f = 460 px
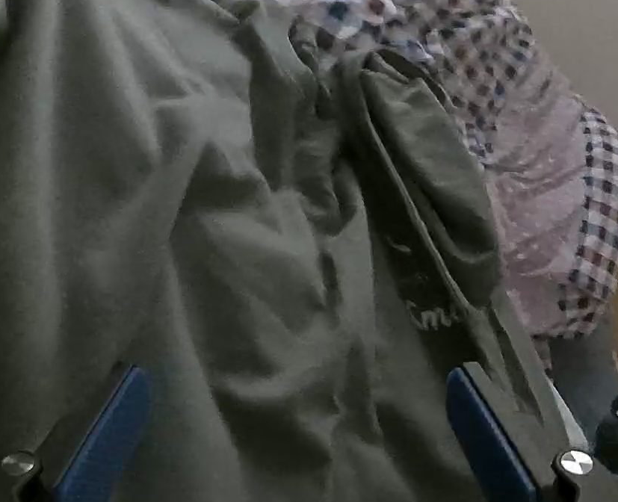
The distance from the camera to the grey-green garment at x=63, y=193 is 12.2 cm.
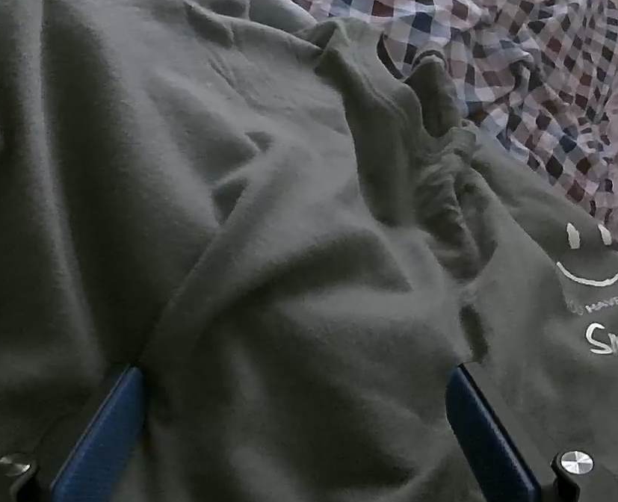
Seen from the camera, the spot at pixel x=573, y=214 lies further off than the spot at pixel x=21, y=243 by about 15.1 cm.
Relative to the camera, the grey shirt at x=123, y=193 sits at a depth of 10.8 cm.
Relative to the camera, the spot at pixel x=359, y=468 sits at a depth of 11.6 cm.
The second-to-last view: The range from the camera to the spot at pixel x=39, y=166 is 11.0 cm.
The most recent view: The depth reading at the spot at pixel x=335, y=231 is 14.5 cm.
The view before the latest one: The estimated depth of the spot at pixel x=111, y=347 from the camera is 12.6 cm.
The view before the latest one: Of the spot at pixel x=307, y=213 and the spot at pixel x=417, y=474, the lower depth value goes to the spot at pixel x=417, y=474.
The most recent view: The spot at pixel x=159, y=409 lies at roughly 10.8 cm from the camera.
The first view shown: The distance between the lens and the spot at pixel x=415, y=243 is 25.6 cm.
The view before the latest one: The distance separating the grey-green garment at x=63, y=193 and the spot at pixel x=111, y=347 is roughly 4.8 cm.
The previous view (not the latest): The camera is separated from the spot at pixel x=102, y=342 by 12.3 cm.
